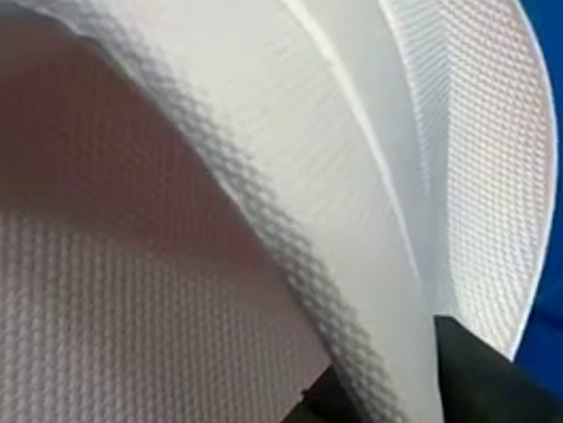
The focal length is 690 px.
estimated depth of the spot at pixel (336, 417)	0.070 m
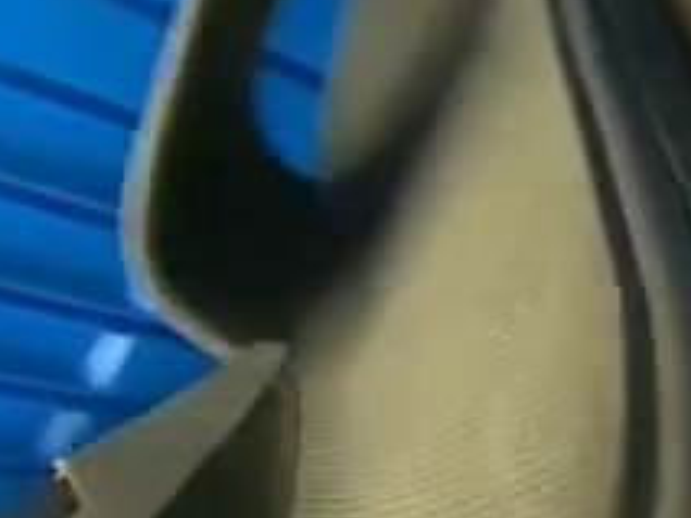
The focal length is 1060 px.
estimated depth of the spot at pixel (37, 460)	0.343 m
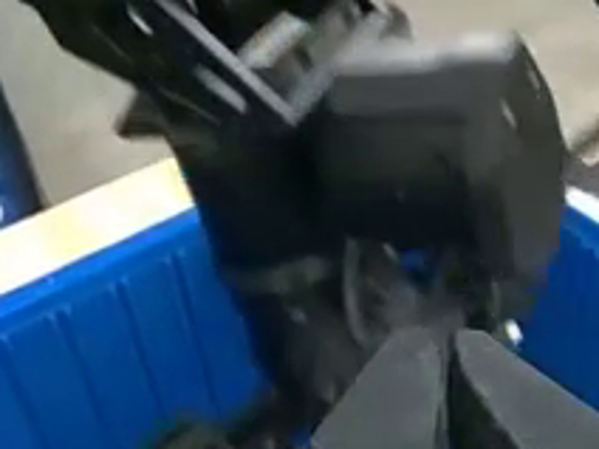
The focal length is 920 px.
estimated depth of the spot at pixel (580, 91)	2.547 m
